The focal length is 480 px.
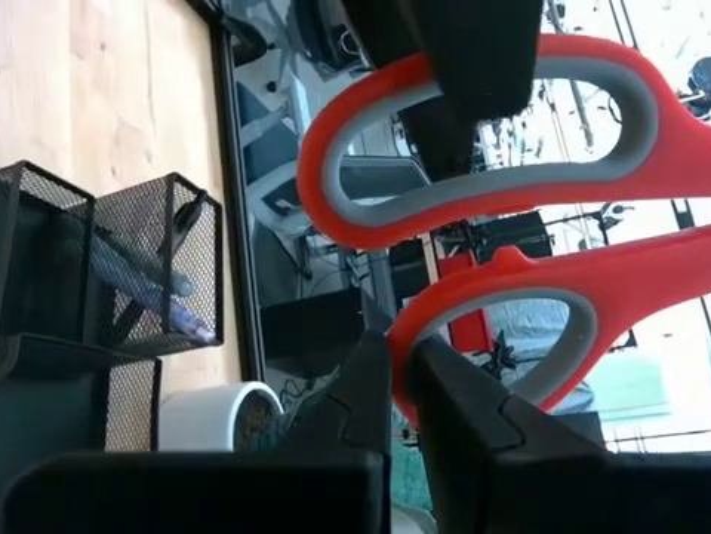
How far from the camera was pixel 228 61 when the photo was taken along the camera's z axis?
59.0 centimetres

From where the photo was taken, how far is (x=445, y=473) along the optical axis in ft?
0.25

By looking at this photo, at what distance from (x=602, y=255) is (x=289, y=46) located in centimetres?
332.4

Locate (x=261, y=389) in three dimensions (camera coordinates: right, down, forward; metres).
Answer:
(-0.080, 0.104, 0.407)

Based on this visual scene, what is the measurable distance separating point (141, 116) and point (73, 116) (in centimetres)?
8.5

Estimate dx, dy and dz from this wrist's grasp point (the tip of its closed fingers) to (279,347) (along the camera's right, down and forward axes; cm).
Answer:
(-36.6, 35.6, 211.3)

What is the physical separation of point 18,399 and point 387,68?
293mm

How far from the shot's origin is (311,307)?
7.258ft

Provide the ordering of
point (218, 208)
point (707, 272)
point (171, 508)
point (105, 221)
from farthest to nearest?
point (218, 208) → point (105, 221) → point (707, 272) → point (171, 508)

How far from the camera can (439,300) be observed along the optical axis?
3.92 inches

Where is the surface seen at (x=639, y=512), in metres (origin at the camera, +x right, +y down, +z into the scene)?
(0.021, 0.018, 0.036)

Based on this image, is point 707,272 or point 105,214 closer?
point 707,272

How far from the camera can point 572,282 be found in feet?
0.32

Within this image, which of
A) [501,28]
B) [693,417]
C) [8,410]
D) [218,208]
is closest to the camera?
[501,28]

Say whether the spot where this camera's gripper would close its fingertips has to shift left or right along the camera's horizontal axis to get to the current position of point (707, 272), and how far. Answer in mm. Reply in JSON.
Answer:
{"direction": "right", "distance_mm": 62}

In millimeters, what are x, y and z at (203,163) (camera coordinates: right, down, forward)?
(-168, -114, 527)

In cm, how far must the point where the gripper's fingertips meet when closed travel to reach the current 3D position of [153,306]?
21.3

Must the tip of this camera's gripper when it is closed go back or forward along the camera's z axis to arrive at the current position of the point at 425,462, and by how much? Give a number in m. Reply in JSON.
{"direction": "back", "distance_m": 0.022}

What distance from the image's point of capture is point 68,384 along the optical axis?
1.001ft

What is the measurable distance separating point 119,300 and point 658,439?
11.785 feet

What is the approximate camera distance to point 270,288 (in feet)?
7.16

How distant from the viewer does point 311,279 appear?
8.882 feet

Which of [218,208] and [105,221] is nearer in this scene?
[105,221]

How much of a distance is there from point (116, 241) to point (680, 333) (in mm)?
3583

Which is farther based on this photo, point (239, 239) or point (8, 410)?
point (239, 239)

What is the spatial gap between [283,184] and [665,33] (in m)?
3.03

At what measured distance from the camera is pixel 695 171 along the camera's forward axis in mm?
95
